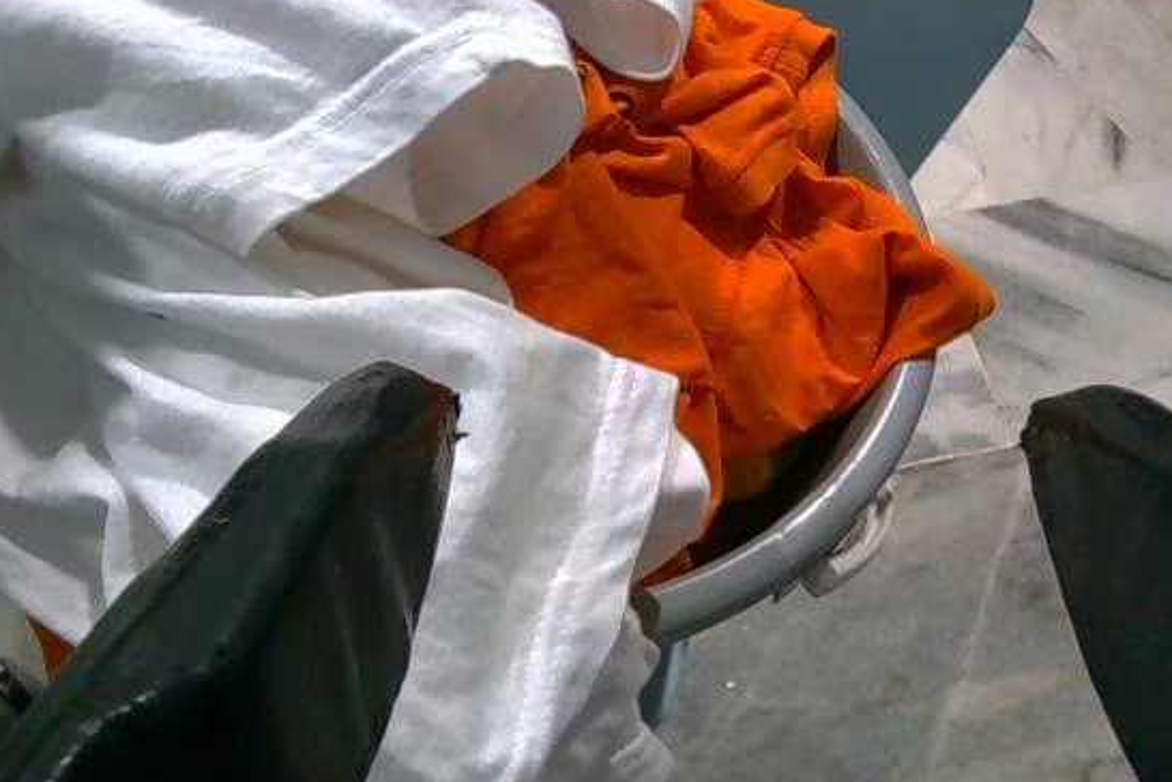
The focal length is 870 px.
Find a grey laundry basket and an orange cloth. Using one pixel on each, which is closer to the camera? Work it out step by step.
Grey laundry basket: at (795, 551), depth ≈ 26.1 cm
Orange cloth: at (694, 243), depth ≈ 30.6 cm
Comparison: 26.1 < 30.6
Closer to the camera: grey laundry basket
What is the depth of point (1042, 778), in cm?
80.0
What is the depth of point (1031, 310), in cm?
107.5
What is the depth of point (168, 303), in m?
0.183
